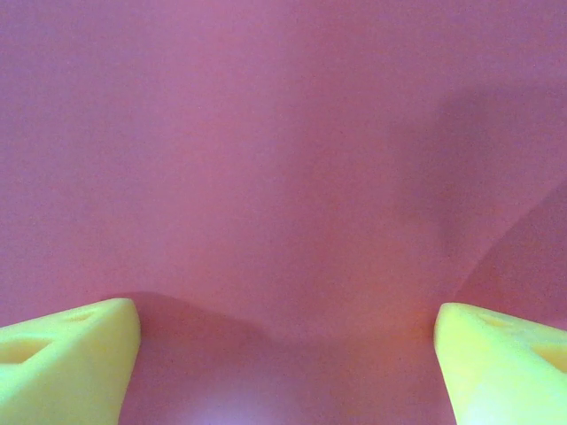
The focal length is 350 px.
Question: Give me the direct distance from the spot at (338, 82) to the spot at (341, 23). (Unit: inches)
Answer: about 0.6 inches

Question: Give me the direct distance from the spot at (322, 204) to the spot at (172, 153). (Unit: inches)
Answer: about 1.6 inches

Question: Give me the direct distance from the spot at (89, 262) to the spot at (298, 167). (Unit: inches)
Answer: about 2.4 inches

Question: So is the spot at (341, 23) further from the camera than 5 inches, would you say?
Answer: no

Question: What distance separates the spot at (89, 262) from the camera (inches)?
Answer: about 3.6 inches

Question: Work out how far the spot at (268, 141) is from the camera's viewpoint. (Unit: inches)
Answer: about 3.4 inches

